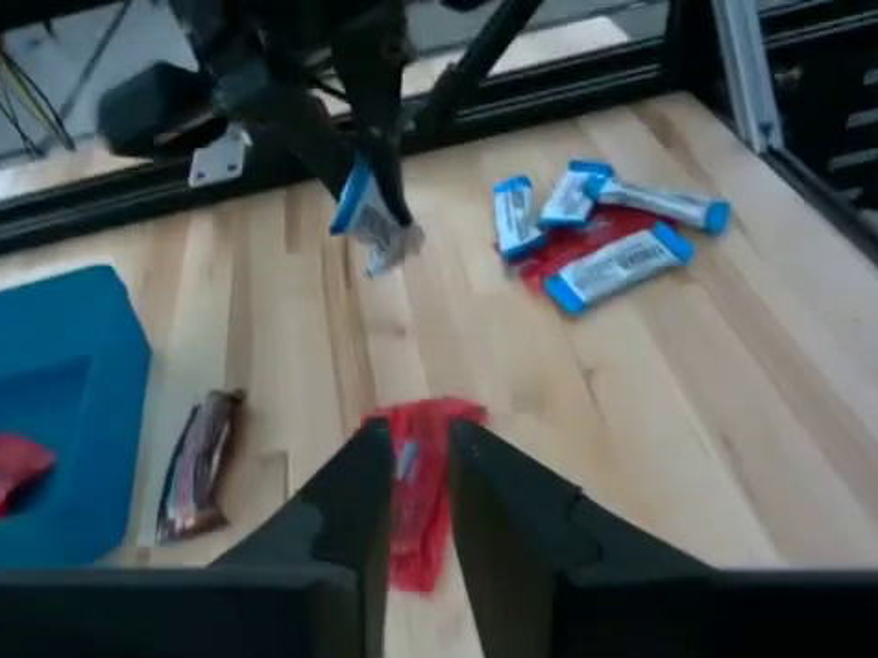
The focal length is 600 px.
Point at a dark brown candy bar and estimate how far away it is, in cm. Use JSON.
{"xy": [189, 516], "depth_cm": 31.9}
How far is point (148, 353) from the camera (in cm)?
42.0
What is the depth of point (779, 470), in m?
0.282
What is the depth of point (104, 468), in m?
0.319
